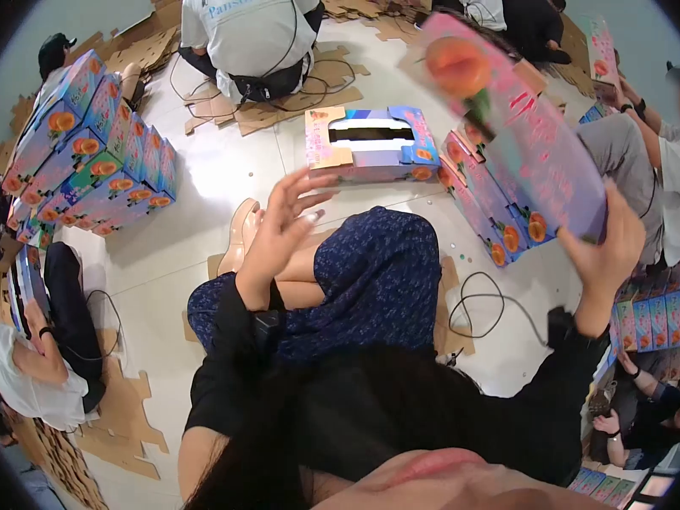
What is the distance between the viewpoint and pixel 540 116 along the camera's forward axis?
0.557ft

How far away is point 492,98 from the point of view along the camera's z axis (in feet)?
0.63

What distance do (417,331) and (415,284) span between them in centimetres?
10.0

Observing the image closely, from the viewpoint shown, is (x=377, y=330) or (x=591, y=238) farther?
(x=377, y=330)

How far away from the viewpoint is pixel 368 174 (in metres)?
0.76

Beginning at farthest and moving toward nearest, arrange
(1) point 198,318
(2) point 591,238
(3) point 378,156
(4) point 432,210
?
(4) point 432,210 > (3) point 378,156 > (1) point 198,318 > (2) point 591,238

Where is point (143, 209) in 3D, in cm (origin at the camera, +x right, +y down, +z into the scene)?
(-70.1, -15.9, 72.2)

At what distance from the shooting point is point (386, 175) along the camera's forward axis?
2.530 ft

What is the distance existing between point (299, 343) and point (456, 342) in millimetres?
450

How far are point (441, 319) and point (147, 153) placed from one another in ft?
3.39

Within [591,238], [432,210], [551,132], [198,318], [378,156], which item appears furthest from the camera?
[432,210]

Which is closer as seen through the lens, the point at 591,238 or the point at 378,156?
the point at 591,238

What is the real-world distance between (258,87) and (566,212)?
916mm

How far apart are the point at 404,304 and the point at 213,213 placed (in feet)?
2.13

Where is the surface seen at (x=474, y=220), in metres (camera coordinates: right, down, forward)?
(0.423, -0.109, 0.741)

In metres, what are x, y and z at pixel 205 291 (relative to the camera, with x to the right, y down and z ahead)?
(-0.297, 0.080, 0.515)

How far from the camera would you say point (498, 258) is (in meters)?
0.71

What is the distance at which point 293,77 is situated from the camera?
2.602 feet

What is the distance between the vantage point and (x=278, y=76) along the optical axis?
74.1 centimetres

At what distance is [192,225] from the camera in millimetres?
749

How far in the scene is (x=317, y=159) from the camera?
69.8 cm

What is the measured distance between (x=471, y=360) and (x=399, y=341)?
1.081ft
